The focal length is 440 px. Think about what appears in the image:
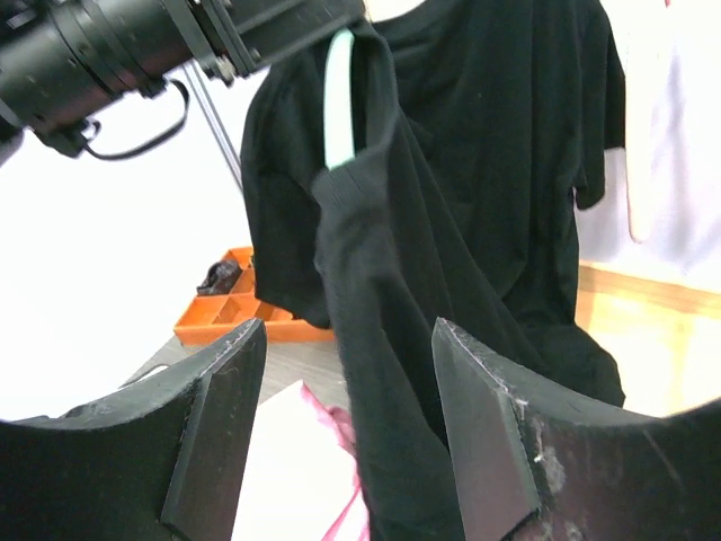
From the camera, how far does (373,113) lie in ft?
0.909

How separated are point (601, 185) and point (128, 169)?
807mm

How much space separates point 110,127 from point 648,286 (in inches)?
36.71

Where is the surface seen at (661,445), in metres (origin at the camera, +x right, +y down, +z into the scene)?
(0.031, 0.017, 0.044)

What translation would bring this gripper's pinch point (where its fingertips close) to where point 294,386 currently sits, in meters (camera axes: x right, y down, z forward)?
(-0.065, 0.105, 0.344)

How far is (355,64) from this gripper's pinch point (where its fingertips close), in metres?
0.203

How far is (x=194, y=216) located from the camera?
980mm

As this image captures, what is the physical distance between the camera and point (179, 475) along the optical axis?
0.079 m

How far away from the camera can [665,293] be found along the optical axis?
61.1 cm

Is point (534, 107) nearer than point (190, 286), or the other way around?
point (534, 107)

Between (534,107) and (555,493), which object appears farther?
(534,107)

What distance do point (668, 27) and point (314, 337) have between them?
0.640 meters

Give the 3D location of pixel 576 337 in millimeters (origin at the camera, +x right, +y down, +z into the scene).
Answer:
(270, 75, 535)

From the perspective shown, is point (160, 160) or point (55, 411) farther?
point (160, 160)

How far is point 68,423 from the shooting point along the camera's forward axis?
0.199 ft

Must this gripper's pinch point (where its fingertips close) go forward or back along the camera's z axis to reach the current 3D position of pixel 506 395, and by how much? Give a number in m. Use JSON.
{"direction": "back", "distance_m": 0.067}

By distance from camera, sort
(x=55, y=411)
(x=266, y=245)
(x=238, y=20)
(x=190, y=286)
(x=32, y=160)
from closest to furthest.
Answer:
(x=238, y=20), (x=266, y=245), (x=32, y=160), (x=55, y=411), (x=190, y=286)

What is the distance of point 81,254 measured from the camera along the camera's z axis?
2.609 ft

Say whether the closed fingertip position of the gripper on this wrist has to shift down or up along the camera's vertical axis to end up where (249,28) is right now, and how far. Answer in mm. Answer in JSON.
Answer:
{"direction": "up", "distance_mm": 159}

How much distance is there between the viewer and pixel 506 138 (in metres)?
0.495

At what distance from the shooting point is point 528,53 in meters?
0.456

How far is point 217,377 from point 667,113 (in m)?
0.661

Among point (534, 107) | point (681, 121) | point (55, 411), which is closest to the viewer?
point (534, 107)

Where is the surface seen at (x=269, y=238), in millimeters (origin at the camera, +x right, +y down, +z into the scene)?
(-83, -36, 432)

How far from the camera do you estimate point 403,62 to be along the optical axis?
0.439 metres

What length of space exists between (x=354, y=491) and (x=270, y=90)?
35.2 centimetres

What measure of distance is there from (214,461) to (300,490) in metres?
0.310
